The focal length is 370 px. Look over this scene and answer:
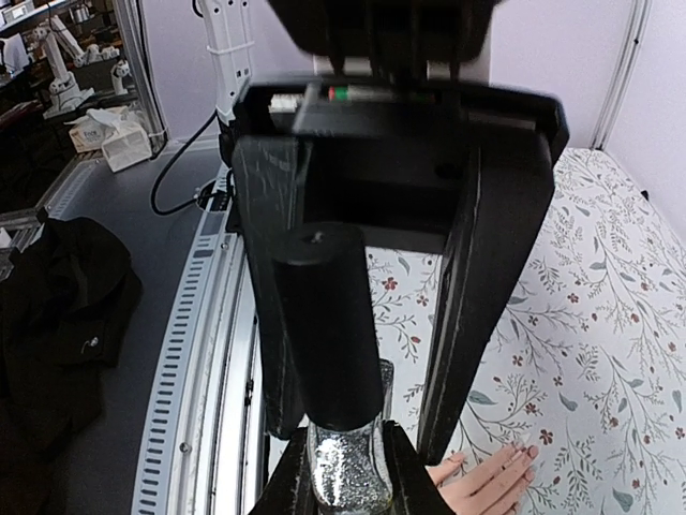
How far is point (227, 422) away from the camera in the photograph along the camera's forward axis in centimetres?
32.5

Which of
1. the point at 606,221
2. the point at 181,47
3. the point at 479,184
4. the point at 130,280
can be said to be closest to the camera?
the point at 479,184

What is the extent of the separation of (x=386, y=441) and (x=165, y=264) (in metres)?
0.473

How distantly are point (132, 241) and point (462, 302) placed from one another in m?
0.554

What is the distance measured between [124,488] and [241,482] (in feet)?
0.416

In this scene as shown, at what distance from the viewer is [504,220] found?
79 millimetres

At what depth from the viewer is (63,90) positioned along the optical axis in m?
0.888

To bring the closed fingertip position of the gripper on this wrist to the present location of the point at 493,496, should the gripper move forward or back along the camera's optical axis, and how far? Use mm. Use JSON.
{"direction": "forward", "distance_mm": 153}

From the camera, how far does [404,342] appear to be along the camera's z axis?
38.7 centimetres

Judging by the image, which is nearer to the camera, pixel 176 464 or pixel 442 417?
pixel 442 417

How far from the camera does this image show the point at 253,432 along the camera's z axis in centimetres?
31.9

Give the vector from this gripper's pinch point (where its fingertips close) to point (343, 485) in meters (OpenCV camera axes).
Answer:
(-0.002, -0.005, -0.029)

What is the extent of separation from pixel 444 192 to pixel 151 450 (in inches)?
14.40

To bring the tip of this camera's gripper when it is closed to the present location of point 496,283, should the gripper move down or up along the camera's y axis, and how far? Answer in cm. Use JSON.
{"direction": "up", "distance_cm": 4.6}

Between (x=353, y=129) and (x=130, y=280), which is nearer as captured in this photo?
(x=353, y=129)

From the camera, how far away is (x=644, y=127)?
56.4 cm

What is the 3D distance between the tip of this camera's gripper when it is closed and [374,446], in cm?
3.1

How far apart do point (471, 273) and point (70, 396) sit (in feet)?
1.444

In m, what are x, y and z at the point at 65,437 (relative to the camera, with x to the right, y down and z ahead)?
(-0.301, 0.196, 0.280)

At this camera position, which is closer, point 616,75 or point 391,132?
point 391,132

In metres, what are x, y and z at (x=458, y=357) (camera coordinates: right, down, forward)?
(0.027, 0.024, 0.081)

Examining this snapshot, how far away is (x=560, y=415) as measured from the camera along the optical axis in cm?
31.4

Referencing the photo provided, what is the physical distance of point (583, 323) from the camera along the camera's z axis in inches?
15.26

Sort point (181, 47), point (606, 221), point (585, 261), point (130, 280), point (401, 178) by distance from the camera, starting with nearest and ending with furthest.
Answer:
point (401, 178) < point (130, 280) < point (585, 261) < point (606, 221) < point (181, 47)

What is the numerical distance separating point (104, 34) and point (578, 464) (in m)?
1.458

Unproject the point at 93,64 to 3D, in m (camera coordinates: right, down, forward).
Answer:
(-0.812, -0.616, 0.878)

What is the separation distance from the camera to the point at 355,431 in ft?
0.206
